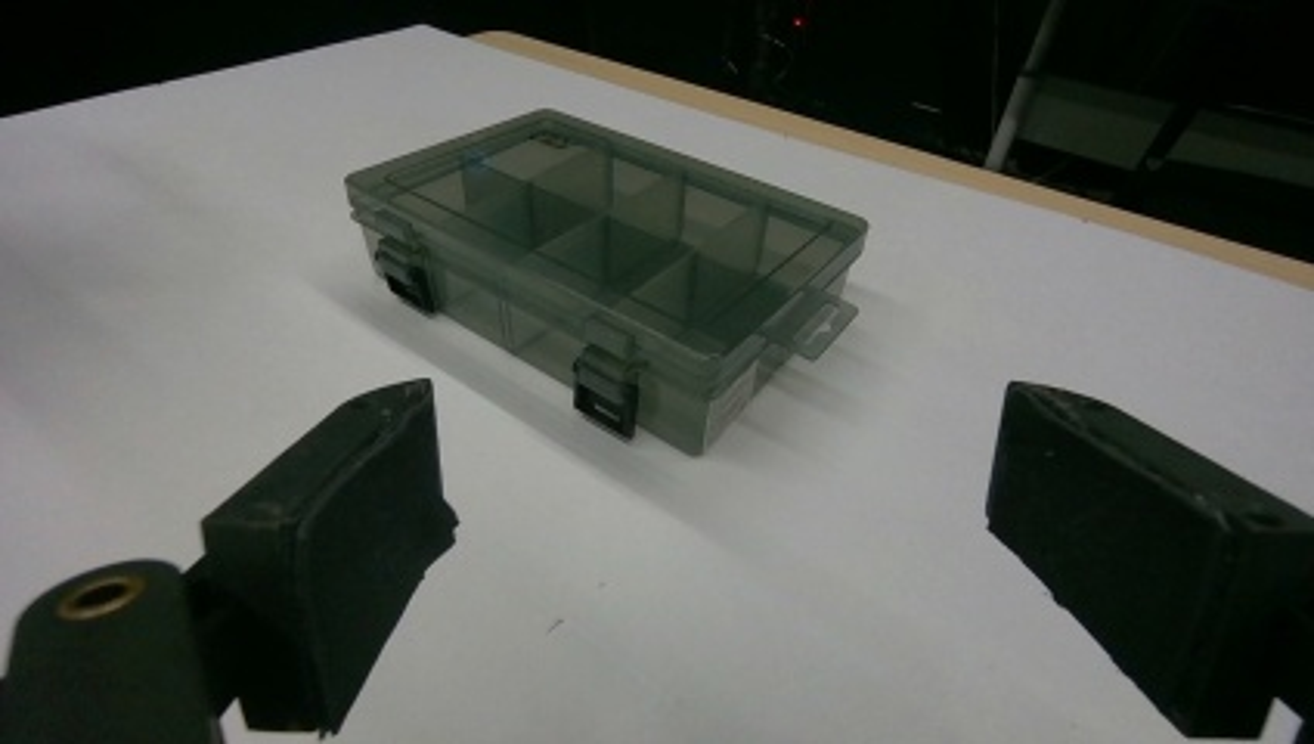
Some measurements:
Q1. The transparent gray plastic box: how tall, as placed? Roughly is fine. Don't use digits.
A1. fifty-one millimetres

